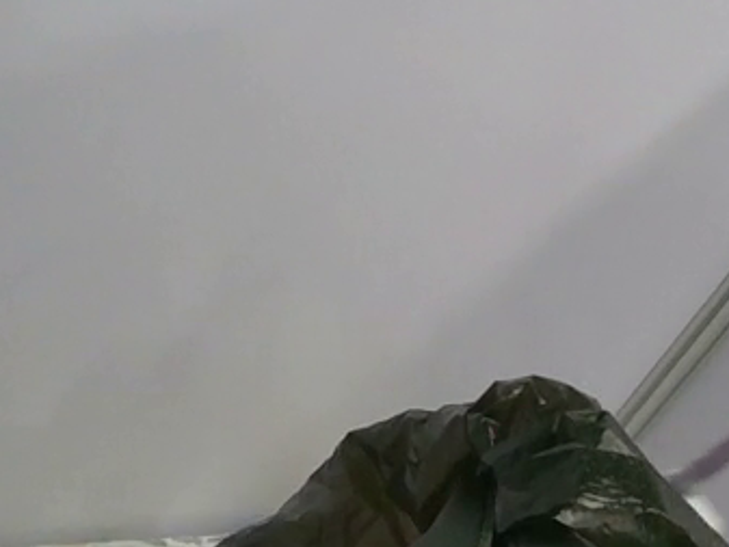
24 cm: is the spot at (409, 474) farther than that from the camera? Nope
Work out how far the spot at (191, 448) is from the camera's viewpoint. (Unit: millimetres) That's 778 mm.
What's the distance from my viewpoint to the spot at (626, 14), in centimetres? 64.0 cm, roughly.
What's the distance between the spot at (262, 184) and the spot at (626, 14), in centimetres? They're about 27.5 cm apart.
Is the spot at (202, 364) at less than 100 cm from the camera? Yep
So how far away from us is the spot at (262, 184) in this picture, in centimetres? The depth is 62.9 cm.
